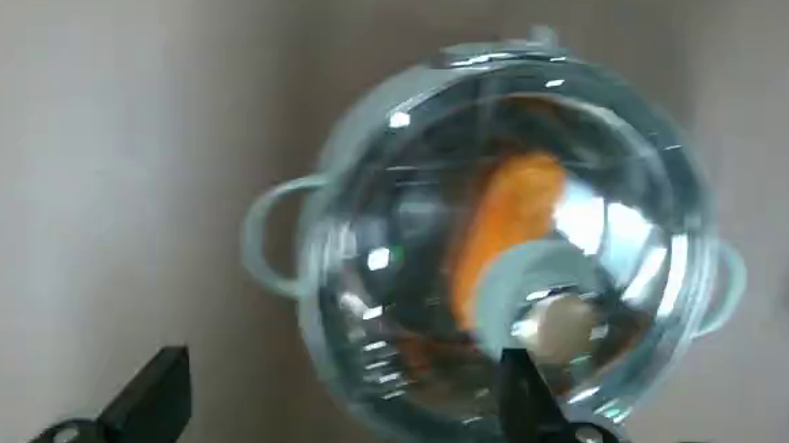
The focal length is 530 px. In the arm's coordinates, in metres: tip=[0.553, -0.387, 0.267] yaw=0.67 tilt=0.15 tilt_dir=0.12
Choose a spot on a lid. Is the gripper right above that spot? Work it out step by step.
Lid: pixel (520, 205)
Where the gripper would land: (334, 230)
Gap right in the image ~ 0.127 m
Gap up in the image ~ -0.005 m, after correcting for the viewing angle (in raw pixels, the point is above the landing spot)
Image right, in the arm's axes = (cos(yaw), sin(yaw)) = (cos(0.67), sin(0.67)) = (0.784, 0.621)
Image up, in the arm's axes = (-sin(yaw), cos(yaw)) = (-0.621, 0.784)
Move = gap right * image right + gap up * image up = 0.127 * (0.784, 0.621) + (-0.005) * (-0.621, 0.784) = (0.103, 0.075) m
Goal = tip + move = (0.553, -0.387) + (0.103, 0.075) = (0.656, -0.312) m
Distance to move = sqrt(0.103**2 + 0.075**2) = 0.127 m
Lined up (within 0.02 m)? 0.127 >= 0.02, so no
